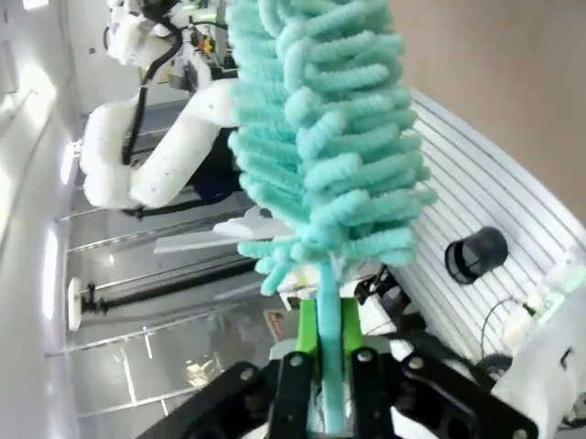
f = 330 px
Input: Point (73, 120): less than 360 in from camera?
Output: yes
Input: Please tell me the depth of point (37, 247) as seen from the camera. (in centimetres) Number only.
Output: 243.5
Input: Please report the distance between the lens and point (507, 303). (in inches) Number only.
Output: 19.8
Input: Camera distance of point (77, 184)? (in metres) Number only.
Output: 3.775
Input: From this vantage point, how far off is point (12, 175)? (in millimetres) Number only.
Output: 2105
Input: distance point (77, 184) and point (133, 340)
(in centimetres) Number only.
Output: 257.8
